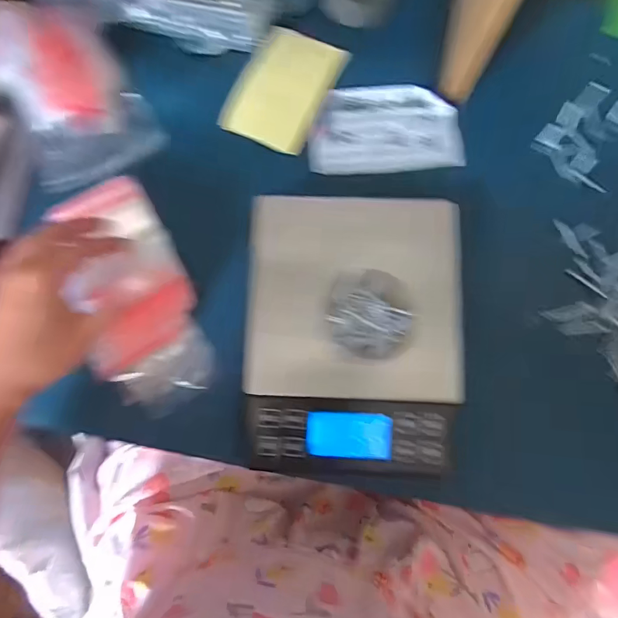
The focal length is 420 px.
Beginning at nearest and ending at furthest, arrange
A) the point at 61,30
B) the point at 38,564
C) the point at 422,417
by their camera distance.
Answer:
1. the point at 422,417
2. the point at 61,30
3. the point at 38,564

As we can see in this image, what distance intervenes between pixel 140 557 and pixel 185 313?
0.218 m

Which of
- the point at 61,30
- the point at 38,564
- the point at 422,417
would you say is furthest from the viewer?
the point at 38,564

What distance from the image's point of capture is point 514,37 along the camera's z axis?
389 mm

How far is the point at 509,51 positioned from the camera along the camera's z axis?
0.388 m

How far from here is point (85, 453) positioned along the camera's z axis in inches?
17.00

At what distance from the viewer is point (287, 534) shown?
1.169 ft

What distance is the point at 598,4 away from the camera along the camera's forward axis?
1.246 feet

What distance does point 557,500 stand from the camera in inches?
18.43

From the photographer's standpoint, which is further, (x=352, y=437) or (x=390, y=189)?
(x=390, y=189)

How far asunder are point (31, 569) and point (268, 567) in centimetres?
28.4

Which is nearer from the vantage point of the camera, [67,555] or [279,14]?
[279,14]

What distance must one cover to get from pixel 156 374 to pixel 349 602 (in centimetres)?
22.0

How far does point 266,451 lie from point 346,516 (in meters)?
0.134

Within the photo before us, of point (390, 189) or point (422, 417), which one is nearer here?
point (422, 417)

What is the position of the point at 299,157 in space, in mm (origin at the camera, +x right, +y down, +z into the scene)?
(-9, -137, 379)

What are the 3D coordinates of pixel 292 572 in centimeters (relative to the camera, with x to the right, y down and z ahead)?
(-1.2, 19.4, 30.7)

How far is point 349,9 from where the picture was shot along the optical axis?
38.4 centimetres

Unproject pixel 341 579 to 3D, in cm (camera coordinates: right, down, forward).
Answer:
(2.5, 20.4, 31.5)

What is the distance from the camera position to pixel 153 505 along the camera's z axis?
0.390 metres

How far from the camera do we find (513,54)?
1.271 ft

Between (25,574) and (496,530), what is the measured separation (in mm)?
462

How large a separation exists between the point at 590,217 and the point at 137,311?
386 millimetres
